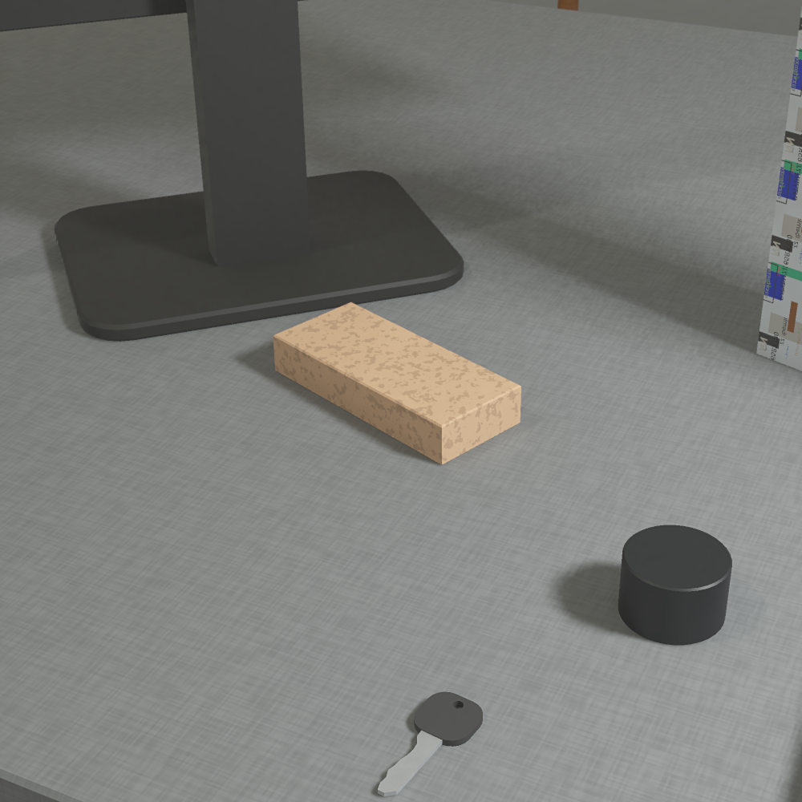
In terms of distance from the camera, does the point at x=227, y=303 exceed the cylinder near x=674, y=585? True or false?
true
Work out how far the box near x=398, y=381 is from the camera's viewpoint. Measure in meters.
about 0.676 m
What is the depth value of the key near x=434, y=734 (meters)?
about 0.502 m
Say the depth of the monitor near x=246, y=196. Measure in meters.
about 0.797 m
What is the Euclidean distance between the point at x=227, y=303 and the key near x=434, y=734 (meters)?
about 0.338 m
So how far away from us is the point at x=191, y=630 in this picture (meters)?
about 0.556 m
